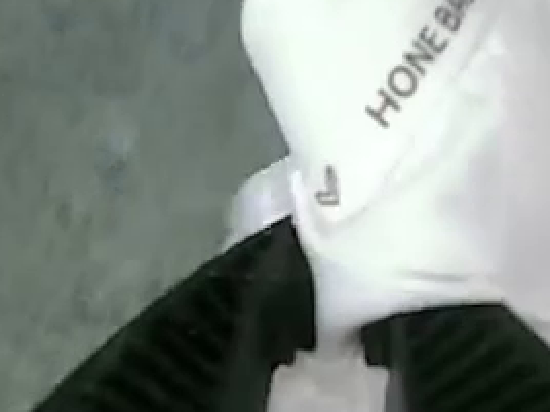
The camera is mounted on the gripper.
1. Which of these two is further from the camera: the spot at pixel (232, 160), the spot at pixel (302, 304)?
The spot at pixel (232, 160)
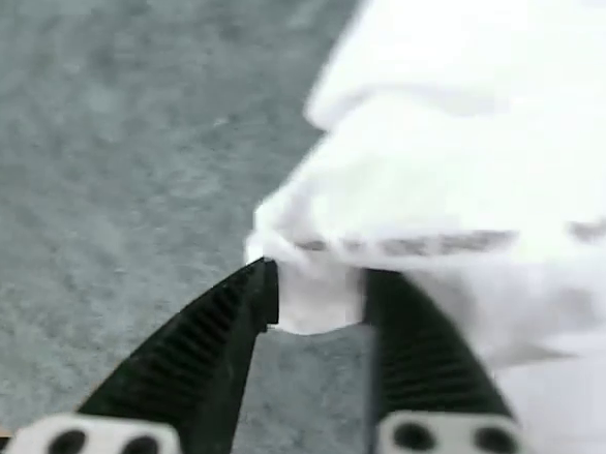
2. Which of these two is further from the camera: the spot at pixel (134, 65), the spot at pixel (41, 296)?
The spot at pixel (41, 296)
